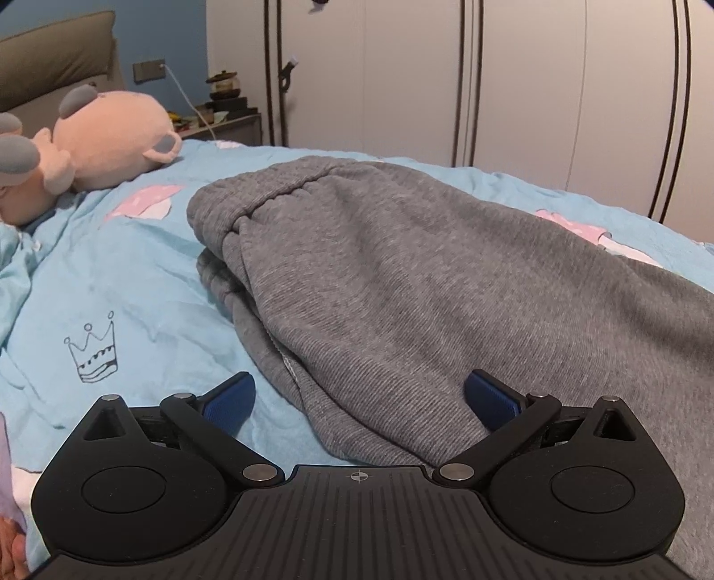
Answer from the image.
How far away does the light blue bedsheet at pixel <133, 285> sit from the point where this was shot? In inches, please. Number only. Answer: 9.0
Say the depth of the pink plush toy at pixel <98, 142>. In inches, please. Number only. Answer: 15.8
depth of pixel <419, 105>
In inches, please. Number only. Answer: 43.0
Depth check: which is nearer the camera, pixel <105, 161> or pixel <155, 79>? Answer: pixel <105, 161>
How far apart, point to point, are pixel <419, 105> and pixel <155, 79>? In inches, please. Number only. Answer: 48.4
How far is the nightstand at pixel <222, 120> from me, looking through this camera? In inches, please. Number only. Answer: 47.7
